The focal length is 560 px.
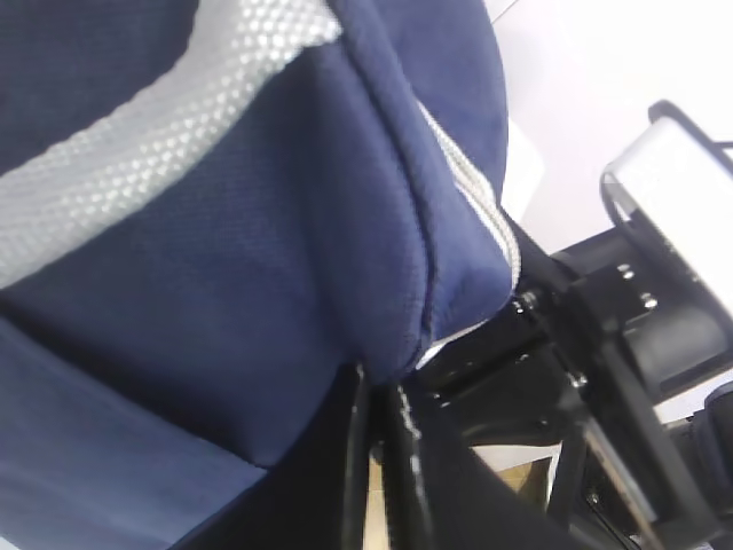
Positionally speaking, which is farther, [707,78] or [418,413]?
[707,78]

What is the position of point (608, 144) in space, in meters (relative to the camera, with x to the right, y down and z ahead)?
(0.372, -0.171, 0.872)

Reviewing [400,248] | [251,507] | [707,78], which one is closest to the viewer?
[251,507]

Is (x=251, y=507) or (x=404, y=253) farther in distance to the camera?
(x=404, y=253)

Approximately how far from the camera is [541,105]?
870 mm

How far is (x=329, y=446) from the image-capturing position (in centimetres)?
8.5

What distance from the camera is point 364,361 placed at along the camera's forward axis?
4.41 inches

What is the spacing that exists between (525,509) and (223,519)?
0.119ft

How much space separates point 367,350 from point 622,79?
82.5 centimetres

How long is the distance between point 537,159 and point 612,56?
16.7cm

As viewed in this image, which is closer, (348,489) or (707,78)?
(348,489)

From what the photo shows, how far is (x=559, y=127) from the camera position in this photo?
2.892 feet

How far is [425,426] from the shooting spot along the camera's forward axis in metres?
0.090

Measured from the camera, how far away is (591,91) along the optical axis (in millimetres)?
830

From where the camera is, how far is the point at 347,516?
0.238 ft

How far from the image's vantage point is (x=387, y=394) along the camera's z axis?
105mm

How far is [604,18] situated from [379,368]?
0.801m

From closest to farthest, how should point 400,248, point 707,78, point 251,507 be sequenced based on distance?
1. point 251,507
2. point 400,248
3. point 707,78

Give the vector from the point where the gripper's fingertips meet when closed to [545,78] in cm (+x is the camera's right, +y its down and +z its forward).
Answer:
(26.4, -30.0, 72.4)

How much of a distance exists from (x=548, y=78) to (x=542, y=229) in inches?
10.94

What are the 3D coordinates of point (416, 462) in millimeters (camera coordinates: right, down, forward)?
(7, 29, 81)

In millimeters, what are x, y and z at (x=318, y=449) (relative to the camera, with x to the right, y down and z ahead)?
(-7, 29, 84)

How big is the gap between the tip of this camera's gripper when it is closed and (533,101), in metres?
0.837

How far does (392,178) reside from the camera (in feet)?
0.318

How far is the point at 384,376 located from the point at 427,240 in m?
0.028

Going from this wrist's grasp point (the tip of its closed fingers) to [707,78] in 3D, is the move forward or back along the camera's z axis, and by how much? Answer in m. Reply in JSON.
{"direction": "forward", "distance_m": 0.636}
